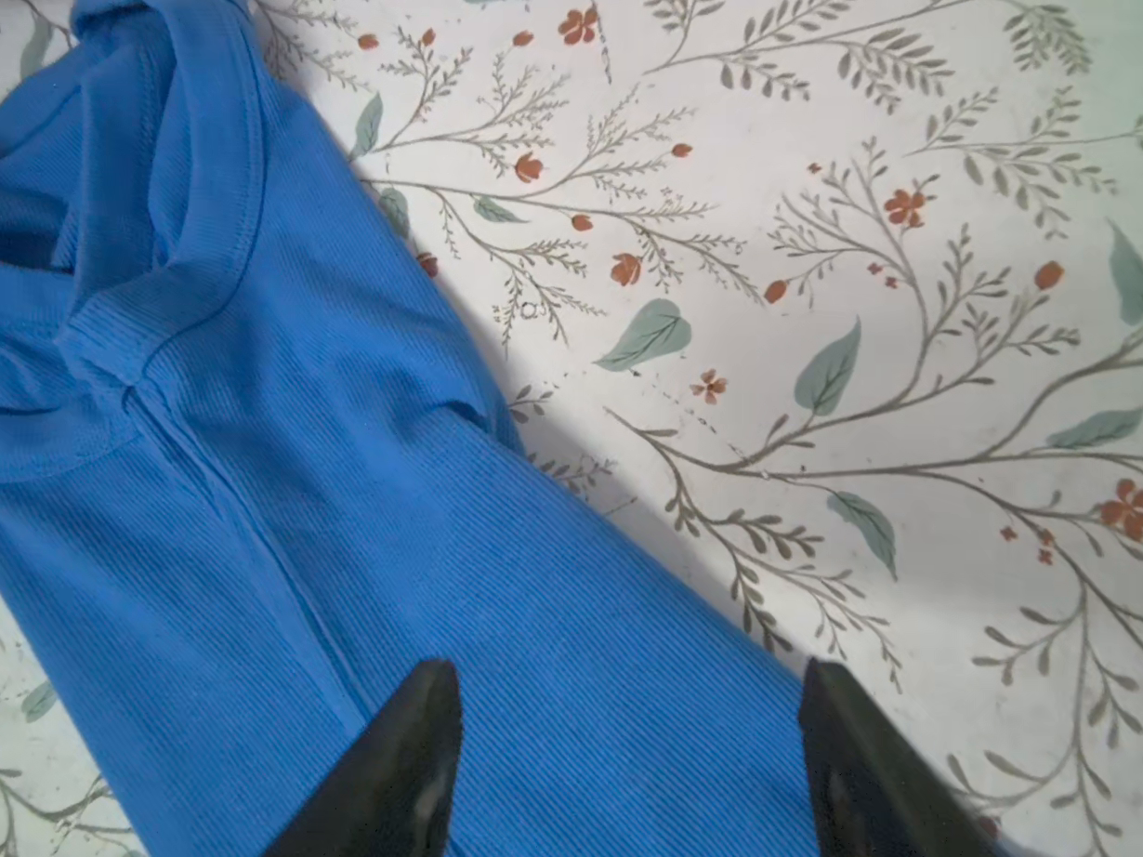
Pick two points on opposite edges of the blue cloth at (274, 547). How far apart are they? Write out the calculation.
Actual size: about 17.2 cm
Edges: (58, 690), (501, 398)
Size in the image = sqrt((501 - 58)^2 + (690 - 398)^2) = 531 px
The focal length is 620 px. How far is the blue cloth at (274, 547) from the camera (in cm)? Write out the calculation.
Depth = focal length * actual size / size in the image = 620 * 17.2 / 531 = 20.1 cm
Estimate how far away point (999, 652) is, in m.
0.174
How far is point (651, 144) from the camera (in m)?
0.231
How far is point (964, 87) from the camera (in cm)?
21.6
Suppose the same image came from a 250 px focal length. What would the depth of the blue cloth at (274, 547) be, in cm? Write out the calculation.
Depth = focal length * actual size / size in the image = 250 * 17.2 / 531 = 8.1 cm
